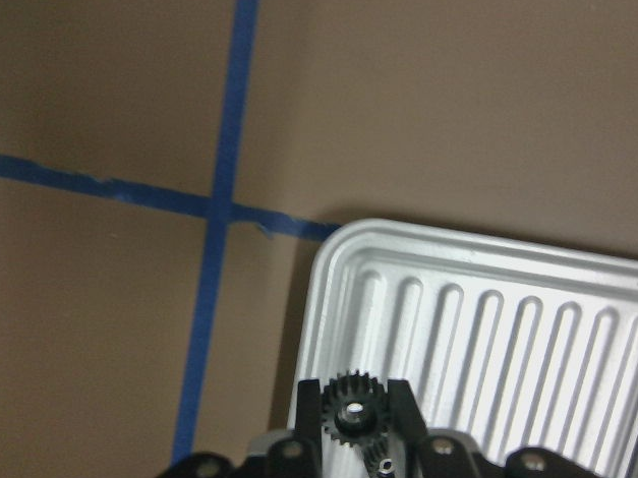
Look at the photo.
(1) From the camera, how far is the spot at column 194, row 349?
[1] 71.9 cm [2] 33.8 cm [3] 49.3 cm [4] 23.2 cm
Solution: 4
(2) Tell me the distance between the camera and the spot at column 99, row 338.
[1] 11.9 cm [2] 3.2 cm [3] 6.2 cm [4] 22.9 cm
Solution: 4
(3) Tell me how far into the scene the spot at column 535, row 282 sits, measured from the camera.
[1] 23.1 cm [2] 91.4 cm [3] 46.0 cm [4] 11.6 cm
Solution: 1
